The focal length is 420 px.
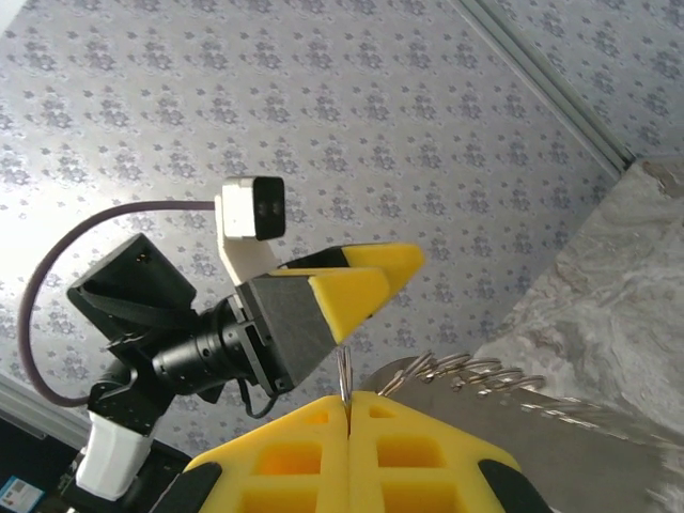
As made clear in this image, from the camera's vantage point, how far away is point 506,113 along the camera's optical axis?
0.769 m

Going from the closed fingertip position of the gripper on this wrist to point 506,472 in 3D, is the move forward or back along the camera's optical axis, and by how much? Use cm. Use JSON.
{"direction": "back", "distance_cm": 3.4}

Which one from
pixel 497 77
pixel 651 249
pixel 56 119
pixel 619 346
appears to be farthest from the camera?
pixel 497 77

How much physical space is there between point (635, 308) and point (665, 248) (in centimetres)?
10.3

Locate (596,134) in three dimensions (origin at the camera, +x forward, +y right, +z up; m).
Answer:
(0.779, 0.478, 0.232)

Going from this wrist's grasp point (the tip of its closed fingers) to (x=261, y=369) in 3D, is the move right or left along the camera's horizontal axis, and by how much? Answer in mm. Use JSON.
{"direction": "left", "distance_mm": 45}

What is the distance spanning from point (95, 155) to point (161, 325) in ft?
1.749

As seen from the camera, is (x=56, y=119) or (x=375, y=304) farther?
(x=56, y=119)

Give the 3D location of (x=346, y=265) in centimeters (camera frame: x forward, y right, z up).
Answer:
(32.0, 0.3, -0.7)

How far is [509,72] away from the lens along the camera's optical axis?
754 millimetres

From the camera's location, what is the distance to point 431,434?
0.071 m

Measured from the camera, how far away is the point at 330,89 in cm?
71.7

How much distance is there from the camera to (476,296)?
0.830 m

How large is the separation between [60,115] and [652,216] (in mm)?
948

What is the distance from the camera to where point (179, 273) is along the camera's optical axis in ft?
1.002

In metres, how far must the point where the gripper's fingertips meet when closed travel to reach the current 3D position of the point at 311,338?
0.112

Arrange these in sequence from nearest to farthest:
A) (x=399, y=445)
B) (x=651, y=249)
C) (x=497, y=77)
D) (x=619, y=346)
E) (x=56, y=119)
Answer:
(x=399, y=445) → (x=619, y=346) → (x=651, y=249) → (x=56, y=119) → (x=497, y=77)

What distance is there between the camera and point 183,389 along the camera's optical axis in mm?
306

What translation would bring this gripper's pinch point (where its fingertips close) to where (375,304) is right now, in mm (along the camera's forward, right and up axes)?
(115, 15, 12)

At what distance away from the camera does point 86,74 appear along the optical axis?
65.7cm

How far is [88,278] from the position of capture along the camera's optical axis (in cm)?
26.4

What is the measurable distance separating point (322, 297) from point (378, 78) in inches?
24.63

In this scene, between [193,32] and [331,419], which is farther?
[193,32]

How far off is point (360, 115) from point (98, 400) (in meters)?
0.585

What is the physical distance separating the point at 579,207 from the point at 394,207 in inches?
15.00

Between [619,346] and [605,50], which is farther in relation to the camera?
[605,50]

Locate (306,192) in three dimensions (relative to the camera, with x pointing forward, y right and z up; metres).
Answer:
(0.743, -0.066, 0.114)
